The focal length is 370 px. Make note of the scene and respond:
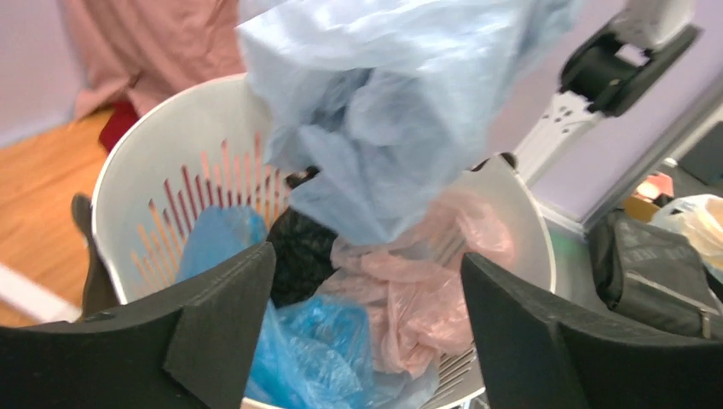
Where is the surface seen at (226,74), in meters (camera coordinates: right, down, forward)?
(-0.249, -0.235, 0.642)

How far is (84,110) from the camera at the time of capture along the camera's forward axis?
2.269 ft

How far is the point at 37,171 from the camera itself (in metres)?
0.587

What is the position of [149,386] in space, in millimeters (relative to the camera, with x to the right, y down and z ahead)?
(-41, 33, 68)

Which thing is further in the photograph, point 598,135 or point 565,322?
point 598,135

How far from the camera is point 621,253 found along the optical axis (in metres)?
0.705

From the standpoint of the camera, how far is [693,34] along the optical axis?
40.1 centimetres

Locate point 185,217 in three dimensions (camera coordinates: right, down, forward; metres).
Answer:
(-0.184, 0.009, 0.370)

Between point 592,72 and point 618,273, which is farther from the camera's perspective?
point 618,273

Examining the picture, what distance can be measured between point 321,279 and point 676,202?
3.696 ft

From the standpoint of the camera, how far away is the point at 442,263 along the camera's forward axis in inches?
14.61

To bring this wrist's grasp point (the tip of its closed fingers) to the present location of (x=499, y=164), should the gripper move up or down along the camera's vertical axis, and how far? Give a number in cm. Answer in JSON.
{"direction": "up", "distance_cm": 6.2}

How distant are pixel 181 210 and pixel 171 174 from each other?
4.0 centimetres

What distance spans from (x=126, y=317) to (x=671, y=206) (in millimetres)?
1349

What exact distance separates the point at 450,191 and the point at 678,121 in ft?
1.853

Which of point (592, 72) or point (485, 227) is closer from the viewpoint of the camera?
point (485, 227)

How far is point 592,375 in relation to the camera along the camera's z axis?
0.062 meters

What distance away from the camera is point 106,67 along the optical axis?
67.7cm

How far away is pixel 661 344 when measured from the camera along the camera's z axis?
0.159ft

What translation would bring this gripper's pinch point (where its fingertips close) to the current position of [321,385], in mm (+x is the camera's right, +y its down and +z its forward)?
(-32, 104, 104)

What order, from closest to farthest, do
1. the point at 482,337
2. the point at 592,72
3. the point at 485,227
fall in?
the point at 482,337 → the point at 485,227 → the point at 592,72

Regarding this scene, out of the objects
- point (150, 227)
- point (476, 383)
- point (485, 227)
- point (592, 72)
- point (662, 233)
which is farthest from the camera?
point (662, 233)

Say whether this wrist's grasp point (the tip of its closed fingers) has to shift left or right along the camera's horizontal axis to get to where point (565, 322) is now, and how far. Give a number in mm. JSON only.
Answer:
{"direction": "right", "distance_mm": 41}

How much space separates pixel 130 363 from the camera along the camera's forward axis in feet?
0.202

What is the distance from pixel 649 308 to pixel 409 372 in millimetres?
579

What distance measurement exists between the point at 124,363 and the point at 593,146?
2.812 ft

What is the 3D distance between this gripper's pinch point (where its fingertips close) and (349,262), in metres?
0.301
